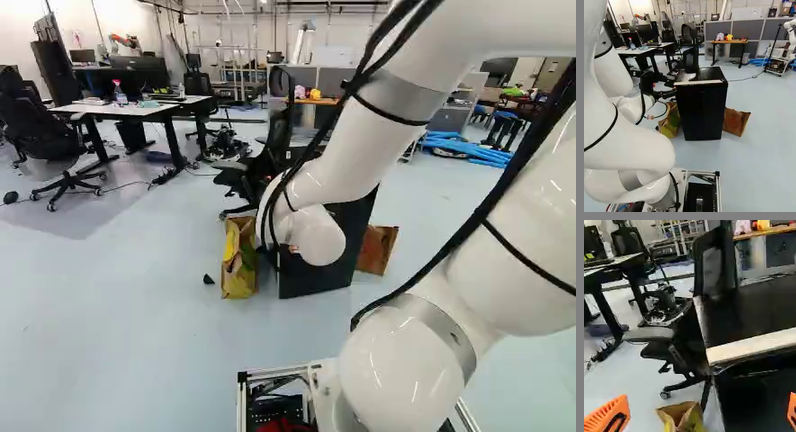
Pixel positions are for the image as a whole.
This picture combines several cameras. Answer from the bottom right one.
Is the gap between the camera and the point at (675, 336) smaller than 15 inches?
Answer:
No.
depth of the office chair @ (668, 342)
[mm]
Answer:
Approximately 876 millimetres.
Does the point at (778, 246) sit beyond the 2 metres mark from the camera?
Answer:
Yes.
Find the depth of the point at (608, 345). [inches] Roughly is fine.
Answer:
Approximately 85 inches.
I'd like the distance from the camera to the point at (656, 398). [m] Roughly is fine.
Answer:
Approximately 1.41 metres.
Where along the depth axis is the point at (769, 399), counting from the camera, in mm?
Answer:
Approximately 355 millimetres.
